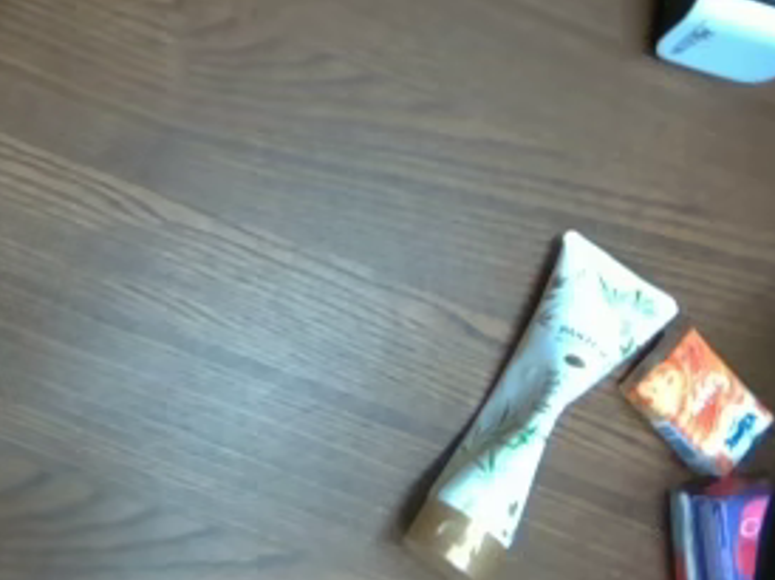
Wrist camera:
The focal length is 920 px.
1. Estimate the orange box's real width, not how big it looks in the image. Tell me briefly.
7.5cm
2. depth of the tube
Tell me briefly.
Roughly 52.9cm from the viewpoint.
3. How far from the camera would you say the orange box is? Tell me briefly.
Approximately 53.6cm.
